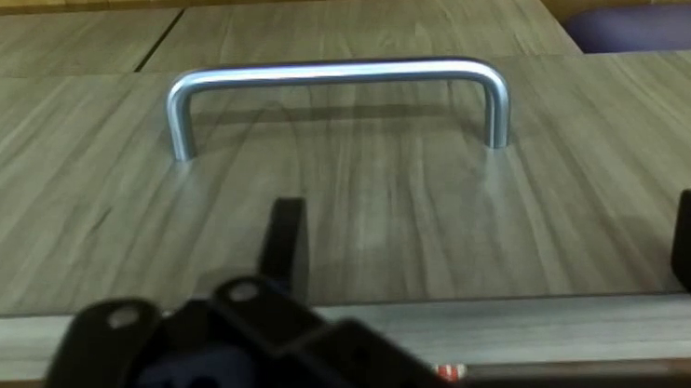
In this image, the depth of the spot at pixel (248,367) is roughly 11.0 cm.
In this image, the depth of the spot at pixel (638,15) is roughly 84.1 cm.
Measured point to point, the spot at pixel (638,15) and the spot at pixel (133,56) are 61.4 cm apart.
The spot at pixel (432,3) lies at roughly 80.5 cm from the camera.
